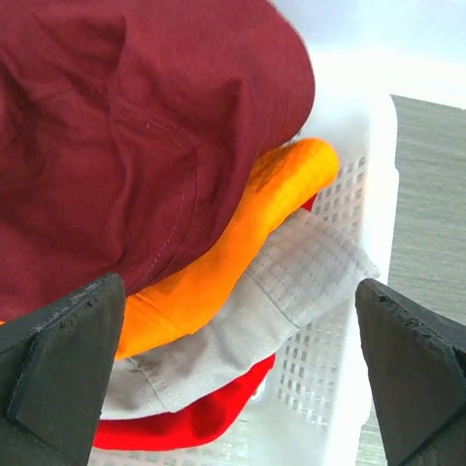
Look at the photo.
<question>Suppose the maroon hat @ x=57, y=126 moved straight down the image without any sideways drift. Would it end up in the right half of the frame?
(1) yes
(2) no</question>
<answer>(2)</answer>
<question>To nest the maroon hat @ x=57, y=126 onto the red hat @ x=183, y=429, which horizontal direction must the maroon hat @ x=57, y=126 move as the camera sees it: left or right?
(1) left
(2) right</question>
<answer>(2)</answer>
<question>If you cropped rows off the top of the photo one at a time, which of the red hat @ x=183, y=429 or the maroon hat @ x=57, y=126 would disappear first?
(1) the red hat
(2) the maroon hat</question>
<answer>(2)</answer>
